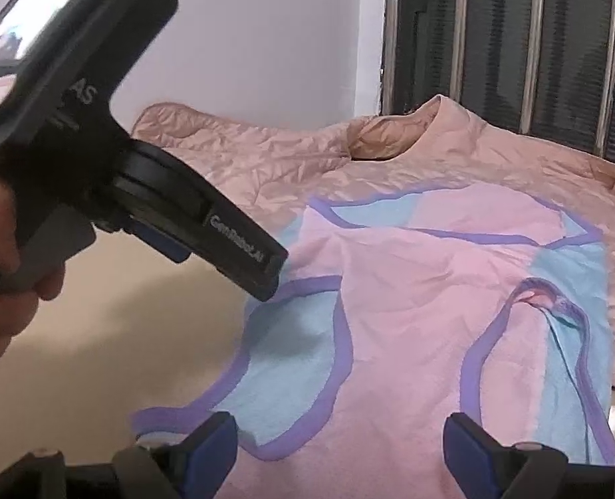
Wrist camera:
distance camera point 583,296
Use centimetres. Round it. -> The distance from the camera to point 583,296 is 34 cm.
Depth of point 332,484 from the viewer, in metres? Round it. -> From where the picture was taken, point 332,484 is about 0.20 m away.
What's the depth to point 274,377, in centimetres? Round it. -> Point 274,377 is at a depth of 27 cm.
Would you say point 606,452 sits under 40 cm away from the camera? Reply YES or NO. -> YES
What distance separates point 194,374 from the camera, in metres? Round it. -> Point 194,374 is at a depth of 0.28 m.
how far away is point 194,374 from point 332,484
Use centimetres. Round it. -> Between point 332,484 and point 194,374, the distance is 11 cm.
